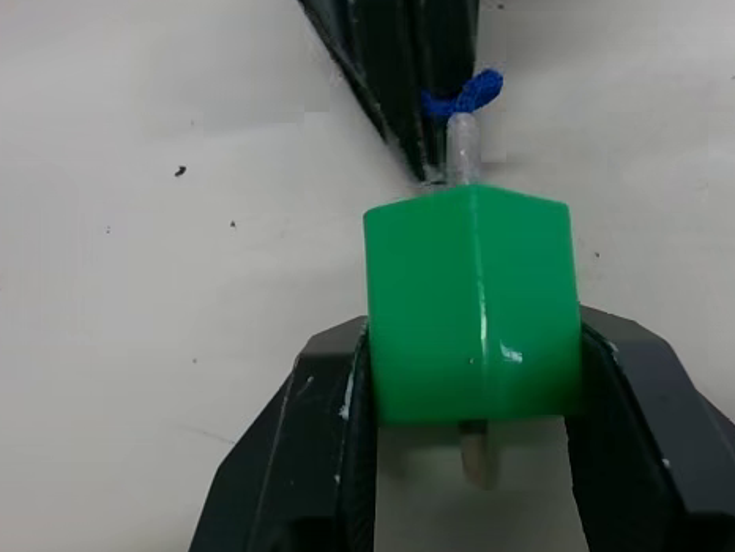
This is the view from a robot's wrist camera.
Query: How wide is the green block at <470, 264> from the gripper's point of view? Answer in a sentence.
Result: Edge to edge, the green block at <470, 264> spans 2.7 centimetres.
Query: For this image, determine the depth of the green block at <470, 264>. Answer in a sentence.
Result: Relative to the camera, the green block at <470, 264> sits at a depth of 7.6 centimetres.
